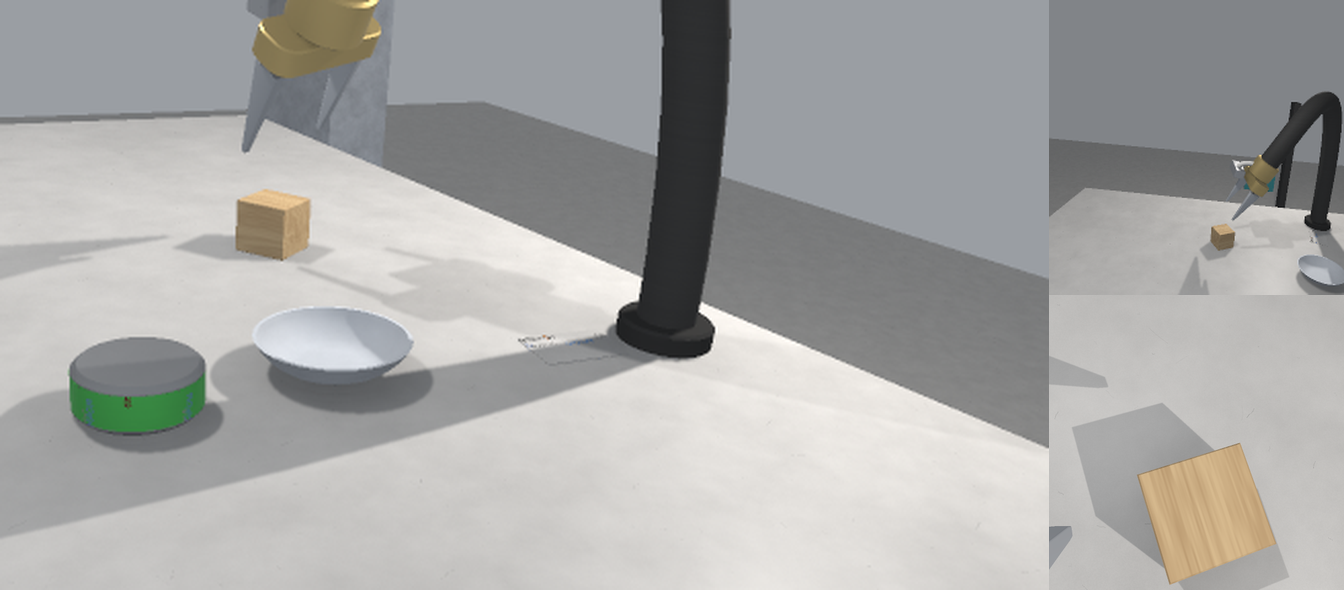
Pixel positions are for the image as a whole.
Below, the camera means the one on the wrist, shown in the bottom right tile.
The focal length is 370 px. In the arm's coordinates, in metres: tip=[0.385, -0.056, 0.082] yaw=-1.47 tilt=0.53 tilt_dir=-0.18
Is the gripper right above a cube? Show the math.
Cube: pixel (1205, 512)
Where the gripper would land: (1204, 533)
Gap right in the image ≈ 0.000 m
Gap up in the image ≈ 0.010 m
Image right, in the arm's axes = (cos(yaw), sin(yaw)) = (cos(-1.47), sin(-1.47)) = (0.101, -0.995)
Image up, in the arm's axes = (-sin(yaw), cos(yaw)) = (0.995, 0.101)
Move = gap right × image right + gap up × image up = 0.000 × (0.101, -0.995) + 0.010 × (0.995, 0.101) = (0.010, 0.001) m
Target = tip + move = (0.385, -0.056) + (0.010, 0.001) = (0.395, -0.055) m
Distance to move = √(0.010² + 0.001²) = 0.010 m
Lined up (within 0.02 m)? 0.010 < 0.02, so yes
